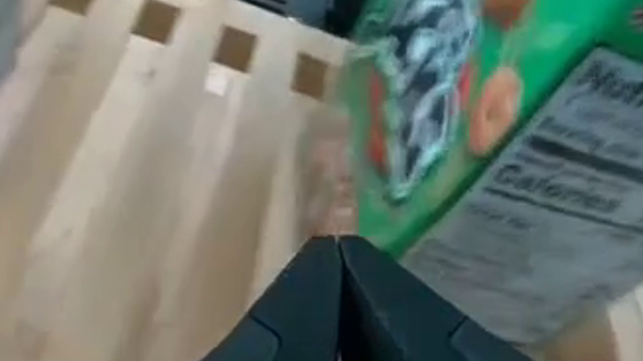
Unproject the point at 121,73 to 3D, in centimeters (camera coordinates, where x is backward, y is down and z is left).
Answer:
(-18.4, -3.1, 5.9)

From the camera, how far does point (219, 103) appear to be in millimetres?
192

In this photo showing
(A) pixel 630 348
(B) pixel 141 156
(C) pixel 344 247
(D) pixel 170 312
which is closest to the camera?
(C) pixel 344 247

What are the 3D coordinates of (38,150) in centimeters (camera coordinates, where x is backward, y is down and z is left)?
(-15.9, -0.8, 7.2)

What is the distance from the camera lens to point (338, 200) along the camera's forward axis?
0.185m

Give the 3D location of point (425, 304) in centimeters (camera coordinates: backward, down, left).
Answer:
(-7.9, 1.5, -1.2)

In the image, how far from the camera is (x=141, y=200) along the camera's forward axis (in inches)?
6.36

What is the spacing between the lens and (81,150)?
164 millimetres

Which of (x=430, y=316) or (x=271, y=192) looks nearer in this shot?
(x=430, y=316)

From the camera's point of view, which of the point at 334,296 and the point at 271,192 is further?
the point at 271,192

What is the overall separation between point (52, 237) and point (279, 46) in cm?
10.5

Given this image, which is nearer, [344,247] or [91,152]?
[344,247]

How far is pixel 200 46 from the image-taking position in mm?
205

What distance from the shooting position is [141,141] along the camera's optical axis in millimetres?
173

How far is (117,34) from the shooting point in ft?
0.635

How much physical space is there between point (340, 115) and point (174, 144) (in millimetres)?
56

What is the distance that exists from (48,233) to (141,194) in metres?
0.025

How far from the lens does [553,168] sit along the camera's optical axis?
11.5 centimetres

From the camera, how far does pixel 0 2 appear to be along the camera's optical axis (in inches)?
5.33

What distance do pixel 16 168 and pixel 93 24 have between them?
0.060 meters

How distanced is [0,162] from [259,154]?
7.0cm

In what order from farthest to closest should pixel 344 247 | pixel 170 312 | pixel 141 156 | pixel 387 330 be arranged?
pixel 141 156
pixel 170 312
pixel 344 247
pixel 387 330

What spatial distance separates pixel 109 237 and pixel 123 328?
0.023 metres
